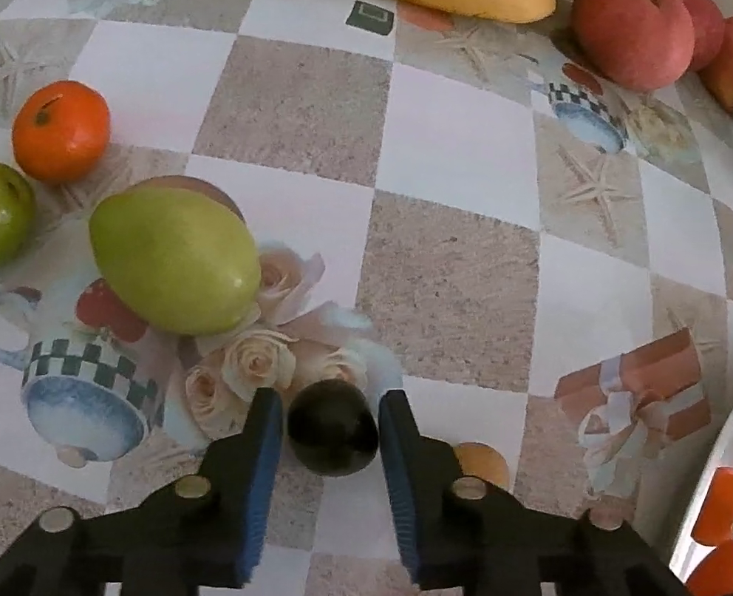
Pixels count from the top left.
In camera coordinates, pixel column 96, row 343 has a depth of 128 mm.
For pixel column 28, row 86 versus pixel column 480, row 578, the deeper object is pixel column 28, row 86.
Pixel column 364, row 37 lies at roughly 177 mm from the camera.
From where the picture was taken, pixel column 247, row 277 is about 118 mm away.
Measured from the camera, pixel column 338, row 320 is 147 mm away.
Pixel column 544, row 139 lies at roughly 184 mm from the camera.
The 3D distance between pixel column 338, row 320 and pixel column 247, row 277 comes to 39 mm.
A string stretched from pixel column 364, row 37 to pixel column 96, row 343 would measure 164 mm.
